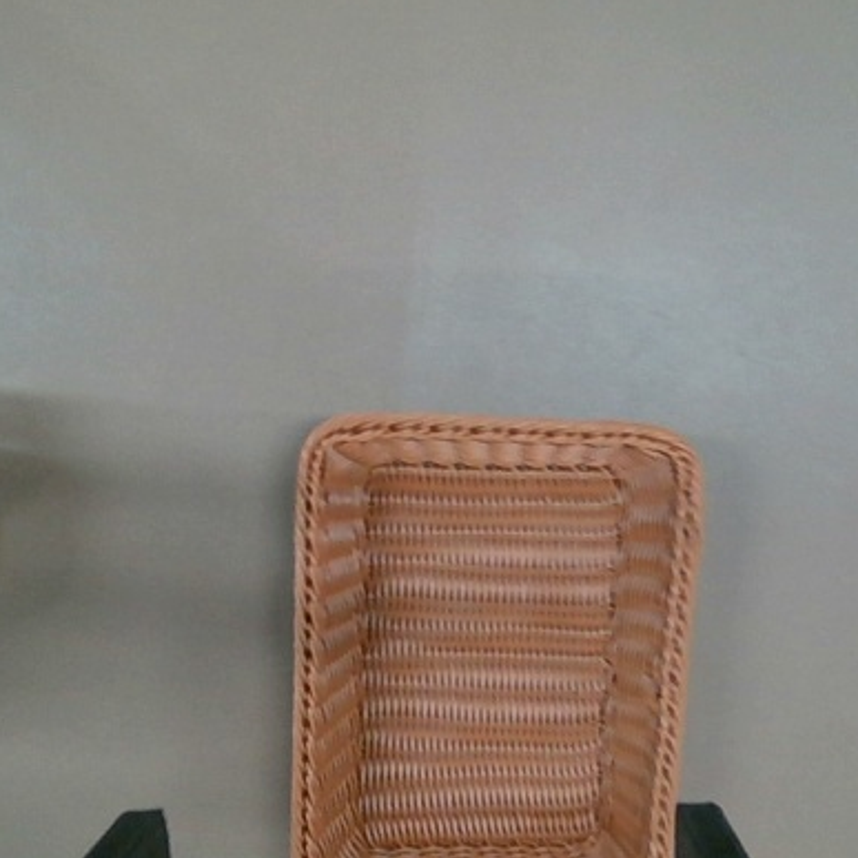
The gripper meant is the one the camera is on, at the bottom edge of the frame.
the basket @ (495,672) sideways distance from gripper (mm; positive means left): -26
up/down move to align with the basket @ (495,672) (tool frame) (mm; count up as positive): -103
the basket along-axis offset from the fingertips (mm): 422
